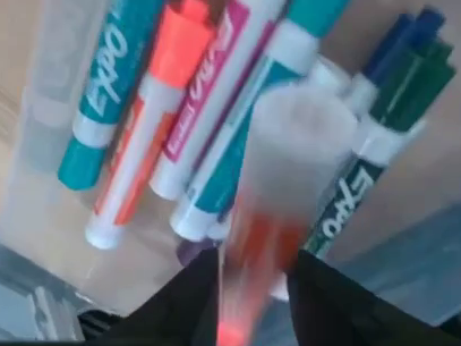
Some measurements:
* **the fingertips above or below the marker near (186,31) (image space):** Below
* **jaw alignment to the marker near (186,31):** Left by 2 cm, then up by 6 cm
